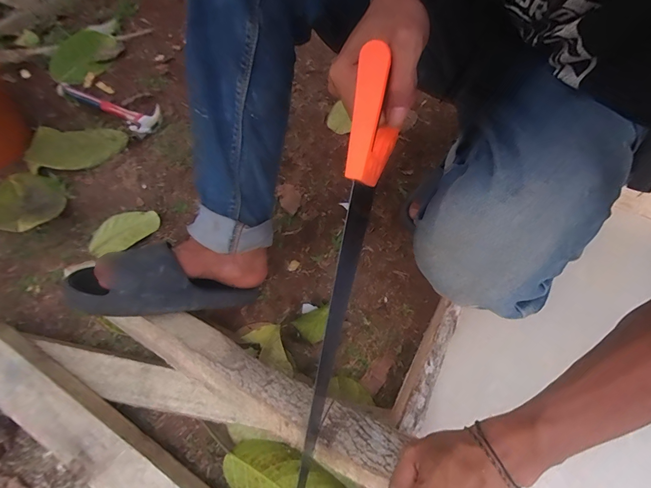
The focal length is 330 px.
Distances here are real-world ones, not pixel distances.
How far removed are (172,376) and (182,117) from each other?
0.566 m

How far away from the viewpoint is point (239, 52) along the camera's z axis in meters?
0.360

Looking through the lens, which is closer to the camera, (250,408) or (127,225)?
(250,408)

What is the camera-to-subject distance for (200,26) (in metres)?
0.347

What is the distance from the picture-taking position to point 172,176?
2.237ft

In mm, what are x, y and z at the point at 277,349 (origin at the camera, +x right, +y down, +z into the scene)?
(-68, 150, 478)

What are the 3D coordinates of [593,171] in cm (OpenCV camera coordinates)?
(20.5, -5.6, 25.6)

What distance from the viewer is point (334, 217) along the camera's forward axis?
0.636m

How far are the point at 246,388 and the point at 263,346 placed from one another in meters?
0.129

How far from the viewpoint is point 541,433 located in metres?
0.269

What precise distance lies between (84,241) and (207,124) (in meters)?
0.377

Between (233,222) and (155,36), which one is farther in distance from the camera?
(155,36)

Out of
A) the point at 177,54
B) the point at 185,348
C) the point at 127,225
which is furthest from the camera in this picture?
the point at 177,54

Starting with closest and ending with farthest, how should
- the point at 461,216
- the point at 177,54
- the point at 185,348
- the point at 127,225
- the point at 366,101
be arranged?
the point at 461,216 < the point at 366,101 < the point at 185,348 < the point at 127,225 < the point at 177,54

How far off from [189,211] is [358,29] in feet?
1.560

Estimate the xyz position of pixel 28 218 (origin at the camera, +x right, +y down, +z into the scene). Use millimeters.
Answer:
(-480, -41, 542)

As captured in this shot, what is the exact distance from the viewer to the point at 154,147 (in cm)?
71.2

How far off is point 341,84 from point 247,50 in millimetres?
155

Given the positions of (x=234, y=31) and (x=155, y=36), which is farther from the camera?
(x=155, y=36)

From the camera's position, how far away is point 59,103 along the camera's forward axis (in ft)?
2.532

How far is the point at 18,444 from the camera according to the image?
1.427 ft

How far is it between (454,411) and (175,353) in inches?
14.61

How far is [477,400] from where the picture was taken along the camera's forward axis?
44.6 centimetres
